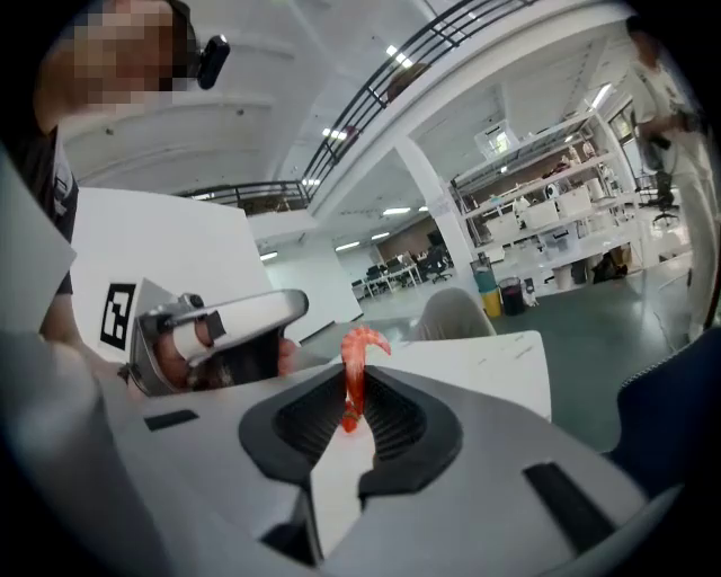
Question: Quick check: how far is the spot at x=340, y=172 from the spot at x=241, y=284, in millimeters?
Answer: 2323 mm

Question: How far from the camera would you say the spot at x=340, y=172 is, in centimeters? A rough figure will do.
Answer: 246 cm

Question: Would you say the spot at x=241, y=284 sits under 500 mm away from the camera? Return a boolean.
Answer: false

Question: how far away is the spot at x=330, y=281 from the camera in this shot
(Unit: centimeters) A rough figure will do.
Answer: 507 cm

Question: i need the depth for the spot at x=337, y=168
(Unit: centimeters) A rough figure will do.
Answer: 246 cm

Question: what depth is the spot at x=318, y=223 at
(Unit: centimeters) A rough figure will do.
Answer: 356 cm

